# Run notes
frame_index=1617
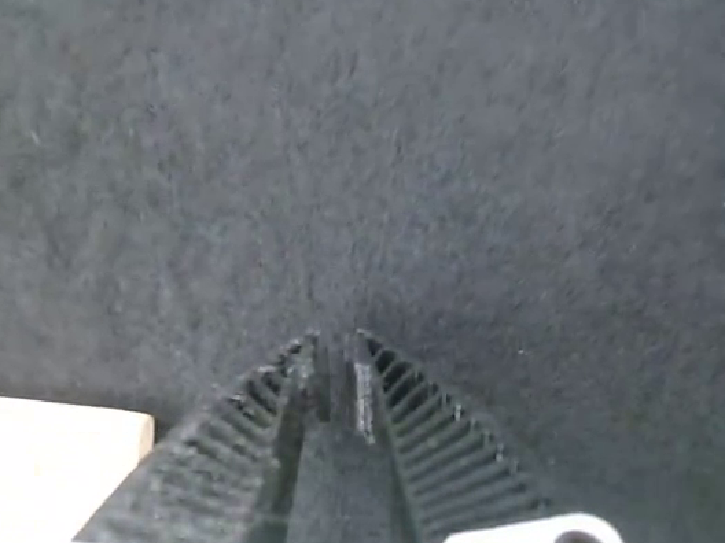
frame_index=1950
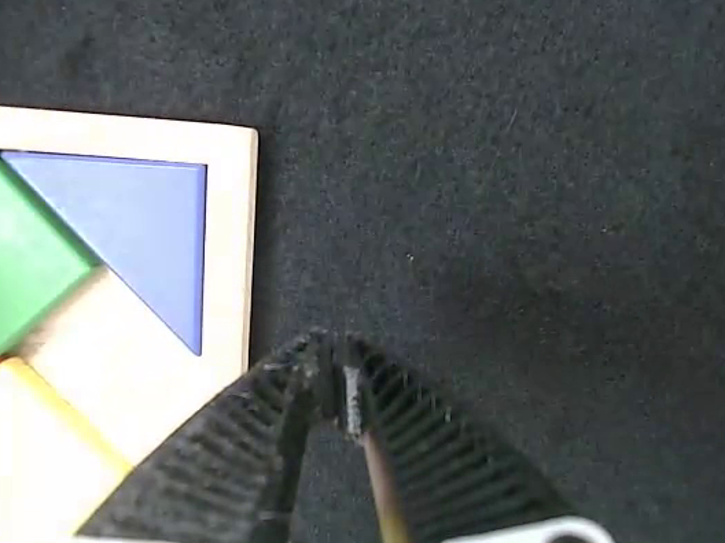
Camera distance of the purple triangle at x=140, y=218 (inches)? 5.9 inches.
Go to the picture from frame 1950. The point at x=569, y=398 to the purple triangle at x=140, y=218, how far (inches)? 4.7 inches.
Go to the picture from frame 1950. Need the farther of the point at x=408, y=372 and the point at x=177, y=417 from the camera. The point at x=177, y=417.
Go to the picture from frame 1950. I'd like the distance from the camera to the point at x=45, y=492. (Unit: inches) 6.5 inches.
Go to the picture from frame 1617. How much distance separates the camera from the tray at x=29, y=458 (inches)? 5.1 inches.
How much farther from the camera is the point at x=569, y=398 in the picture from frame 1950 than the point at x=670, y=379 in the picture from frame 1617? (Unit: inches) 1.4 inches.
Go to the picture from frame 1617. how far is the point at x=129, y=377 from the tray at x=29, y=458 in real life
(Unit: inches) 1.0 inches.
